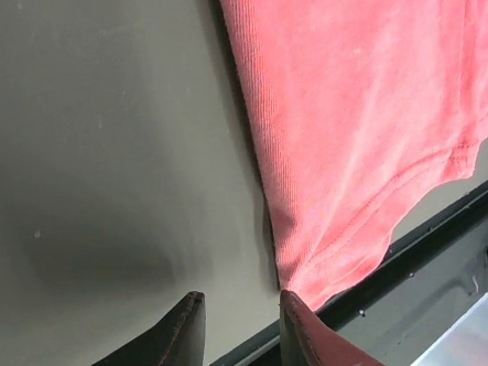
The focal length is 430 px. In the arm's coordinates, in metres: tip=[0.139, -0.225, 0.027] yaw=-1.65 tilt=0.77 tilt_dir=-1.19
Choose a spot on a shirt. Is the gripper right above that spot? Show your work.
Shirt: pixel (375, 114)
Going straight down, the gripper lands at: (210, 278)
Offset right in the picture: about 0.076 m
Offset up in the picture: about 0.049 m
Picture right, in the arm's axes = (cos(yaw), sin(yaw)) = (cos(-1.65), sin(-1.65)) = (-0.079, -0.997)
Picture up, in the arm's axes = (-sin(yaw), cos(yaw)) = (0.997, -0.079)
Move = offset right * picture right + offset up * picture up = 0.076 * (-0.079, -0.997) + 0.049 * (0.997, -0.079) = (0.043, -0.080) m
New position = tip + move = (0.139, -0.225) + (0.043, -0.080) = (0.182, -0.305) m
Distance to move = sqrt(0.043^2 + (-0.080)^2) = 0.091 m
Lined up (within 0.02 m)? 0.091 >= 0.02, so no
